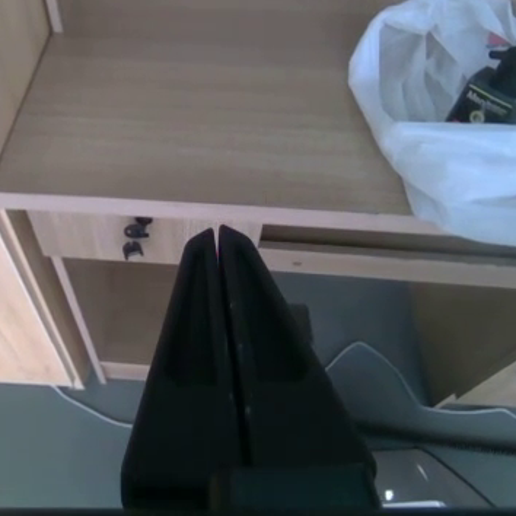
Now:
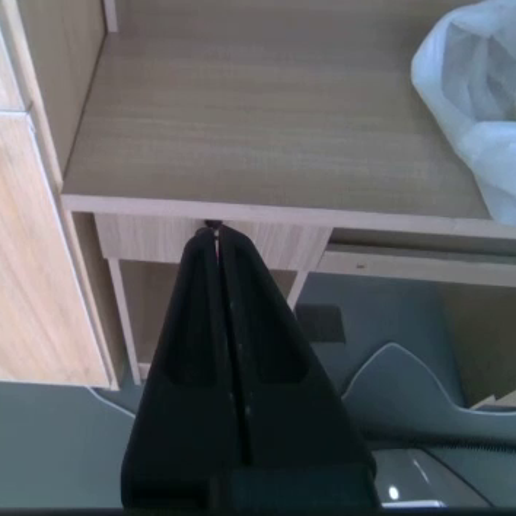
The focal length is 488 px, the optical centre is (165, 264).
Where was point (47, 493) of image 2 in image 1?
[8, 492]
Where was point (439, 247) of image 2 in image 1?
[374, 244]
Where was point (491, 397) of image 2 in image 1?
[453, 395]
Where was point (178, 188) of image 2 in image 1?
[105, 186]
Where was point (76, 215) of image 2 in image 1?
[10, 212]
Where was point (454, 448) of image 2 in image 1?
[416, 446]
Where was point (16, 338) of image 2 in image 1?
out of view
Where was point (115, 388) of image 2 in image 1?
[80, 387]
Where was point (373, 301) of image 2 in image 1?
[342, 300]
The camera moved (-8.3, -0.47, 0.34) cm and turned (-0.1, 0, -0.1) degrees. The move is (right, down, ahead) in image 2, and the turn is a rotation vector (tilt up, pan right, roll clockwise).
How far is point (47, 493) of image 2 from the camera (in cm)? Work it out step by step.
Same point in image 1: (8, 492)
Lens distortion: small
Corrected for the turn = (8, 492) rotated by (0.1, 0, 0.1) degrees = (8, 491)
Disparity in x = 8 − 47 = -39 px
Pixels from centre = 8 − 165 = -157 px
Depth = (focal length × move right − pixels from centre × move ahead) / disparity = (488 × (-8.3) − (-157) × 0.34) / (-39) = (-4050.4 − (-53.38)) / (-39) = -3997.02 / (-39) = 102.5 cm
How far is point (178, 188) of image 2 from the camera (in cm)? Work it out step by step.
Same point in image 1: (105, 186)
Lens distortion: small
Corrected for the turn = (105, 186) rotated by (0.1, 0, 0.1) degrees = (105, 185)
Disparity in x = 105 − 178 = -73 px
Pixels from centre = 105 − 165 = -60 px
Depth = (focal length × move right − pixels from centre × move ahead) / disparity = (488 × (-8.3) − (-60) × 0.34) / (-73) = (-4050.4 − (-20.4)) / (-73) = -4030 / (-73) = 55.2 cm
